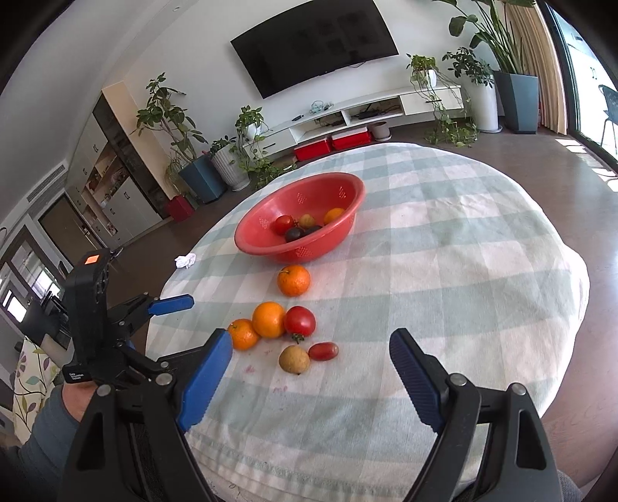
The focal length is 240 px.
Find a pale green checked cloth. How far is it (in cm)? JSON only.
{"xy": [449, 253], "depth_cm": 22.8}
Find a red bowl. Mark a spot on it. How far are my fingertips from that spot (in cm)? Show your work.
Where the fingertips would meet: pixel (311, 333), depth ≈ 12.9 cm
Red bowl: pixel (314, 195), depth ≈ 39.1 cm
Forward = object depth - fingertip depth = 39.1 - 12.9 = 26.2 cm
Right of the fingertips ≈ 0.6 cm
Down from the fingertips ≈ -15.9 cm
Straight-line distance = √(forward² + right² + down²) = √(26.2² + 0.6² + (-15.9)²) = 30.7 cm
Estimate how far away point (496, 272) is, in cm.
18.5
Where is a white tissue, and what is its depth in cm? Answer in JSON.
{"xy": [187, 260], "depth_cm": 46.4}
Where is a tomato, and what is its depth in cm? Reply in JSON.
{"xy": [325, 351], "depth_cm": 20.1}
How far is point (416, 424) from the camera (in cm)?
13.3
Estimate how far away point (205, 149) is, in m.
2.732
